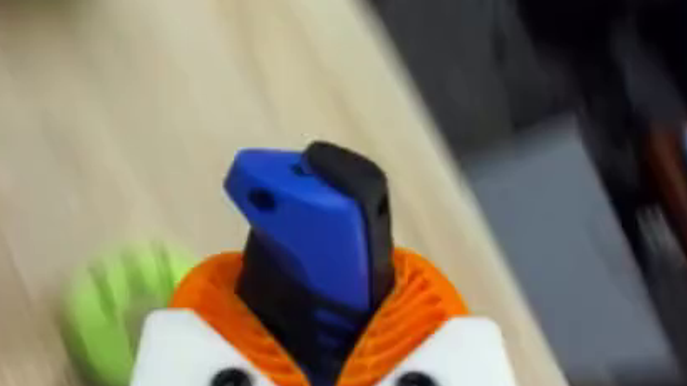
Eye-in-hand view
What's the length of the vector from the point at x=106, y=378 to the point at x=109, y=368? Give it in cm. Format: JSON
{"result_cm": 0.5}
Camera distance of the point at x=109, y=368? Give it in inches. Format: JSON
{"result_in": 12.1}
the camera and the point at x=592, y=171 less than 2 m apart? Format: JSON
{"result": true}
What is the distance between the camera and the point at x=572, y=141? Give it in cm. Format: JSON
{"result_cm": 143.9}
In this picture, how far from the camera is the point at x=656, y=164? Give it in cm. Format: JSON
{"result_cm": 128.0}
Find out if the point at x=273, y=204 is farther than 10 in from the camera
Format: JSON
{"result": false}
